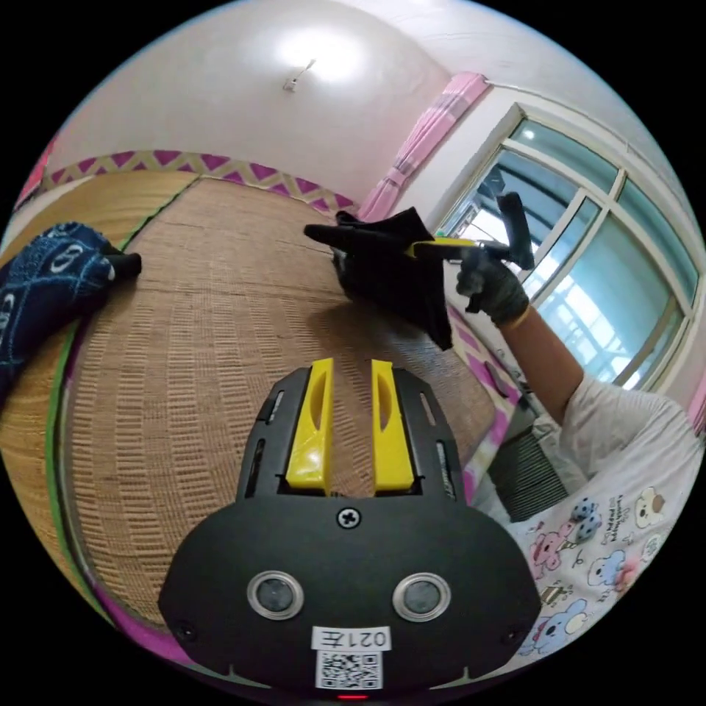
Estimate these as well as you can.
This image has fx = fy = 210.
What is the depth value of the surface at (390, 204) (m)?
1.63

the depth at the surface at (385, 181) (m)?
1.50

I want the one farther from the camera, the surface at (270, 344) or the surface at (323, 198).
surface at (323, 198)

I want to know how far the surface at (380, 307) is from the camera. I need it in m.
0.63

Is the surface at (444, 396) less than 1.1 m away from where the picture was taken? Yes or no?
yes

